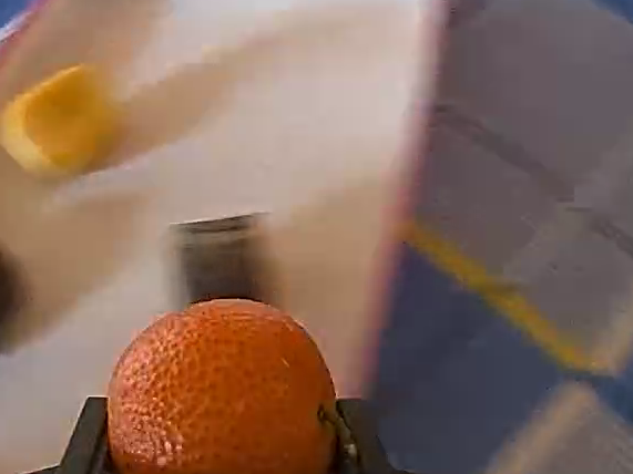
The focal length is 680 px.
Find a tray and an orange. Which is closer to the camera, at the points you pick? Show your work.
Tray: at (271, 68), depth ≈ 27.6 cm
Orange: at (222, 438), depth ≈ 9.6 cm
Compare the depths: 9.6 < 27.6
Answer: orange
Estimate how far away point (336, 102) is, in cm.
25.5
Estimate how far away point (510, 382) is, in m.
0.182
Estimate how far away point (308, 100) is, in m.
0.260
